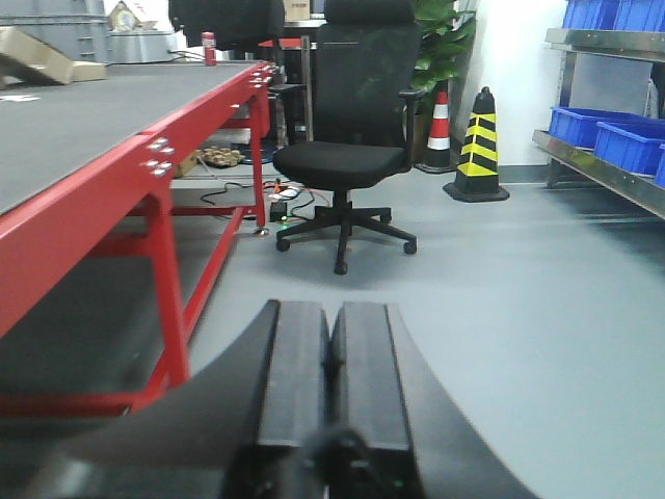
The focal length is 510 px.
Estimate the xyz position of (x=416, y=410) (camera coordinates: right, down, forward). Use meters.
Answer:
(0.015, 0.030, 0.083)

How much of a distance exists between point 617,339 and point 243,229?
5.535 ft

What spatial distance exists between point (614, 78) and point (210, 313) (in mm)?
2520

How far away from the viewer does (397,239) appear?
2.42 meters

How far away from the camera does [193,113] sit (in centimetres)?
123.2

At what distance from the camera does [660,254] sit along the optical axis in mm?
2170

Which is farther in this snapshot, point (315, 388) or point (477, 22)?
point (477, 22)

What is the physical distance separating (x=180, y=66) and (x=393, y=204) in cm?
131.7

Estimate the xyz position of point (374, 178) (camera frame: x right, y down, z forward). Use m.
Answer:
(0.206, -0.178, 1.958)

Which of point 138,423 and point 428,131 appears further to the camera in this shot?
point 428,131

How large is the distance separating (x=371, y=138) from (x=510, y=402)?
134.1 cm

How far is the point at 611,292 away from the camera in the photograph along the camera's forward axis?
1.90 meters

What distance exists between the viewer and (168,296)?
1099mm

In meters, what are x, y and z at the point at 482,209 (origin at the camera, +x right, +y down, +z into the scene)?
(0.865, -0.082, 2.743)

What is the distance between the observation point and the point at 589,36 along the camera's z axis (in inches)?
93.84

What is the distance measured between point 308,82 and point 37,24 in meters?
1.38

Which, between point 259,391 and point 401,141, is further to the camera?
point 401,141

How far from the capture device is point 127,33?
2499mm

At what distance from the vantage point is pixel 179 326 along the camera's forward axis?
1.13 m

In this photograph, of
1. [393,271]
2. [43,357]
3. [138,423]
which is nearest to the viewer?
[138,423]

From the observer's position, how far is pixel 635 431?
1.28 meters

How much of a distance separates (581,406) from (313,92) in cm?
167.0

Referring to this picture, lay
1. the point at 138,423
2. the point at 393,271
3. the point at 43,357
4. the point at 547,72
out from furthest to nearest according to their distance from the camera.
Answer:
the point at 547,72
the point at 393,271
the point at 43,357
the point at 138,423
